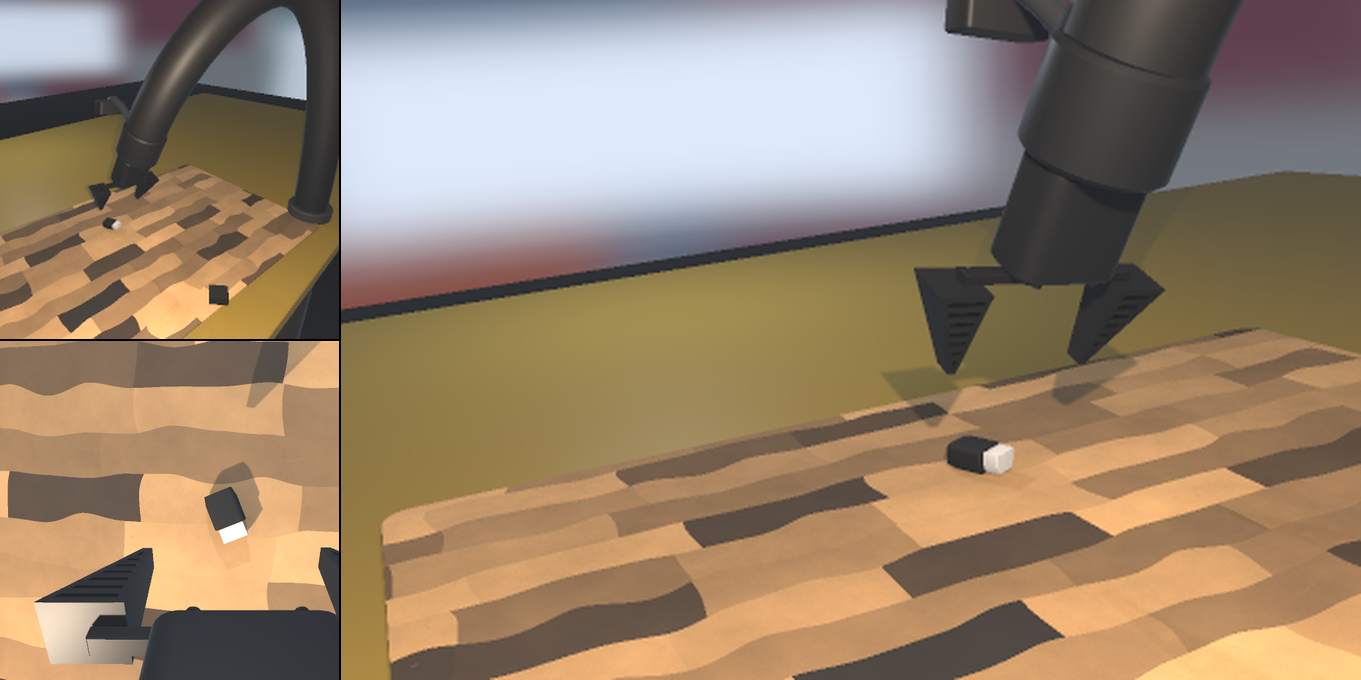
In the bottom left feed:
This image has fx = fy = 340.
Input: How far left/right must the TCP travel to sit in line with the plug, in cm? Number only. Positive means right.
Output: -0.3
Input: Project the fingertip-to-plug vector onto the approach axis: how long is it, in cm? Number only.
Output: 5.4
